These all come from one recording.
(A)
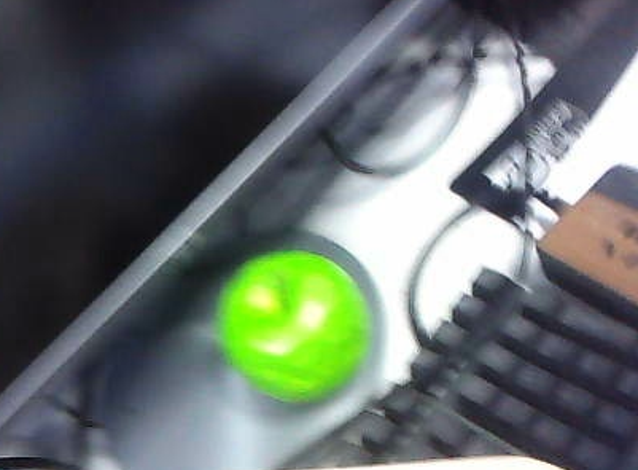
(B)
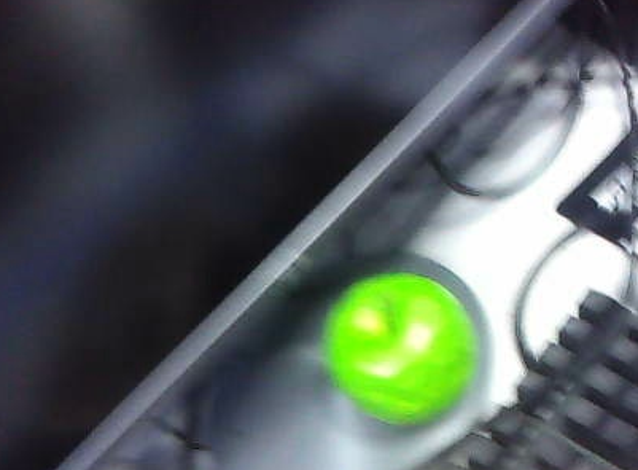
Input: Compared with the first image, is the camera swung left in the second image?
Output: Yes
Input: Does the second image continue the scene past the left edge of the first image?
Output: Yes
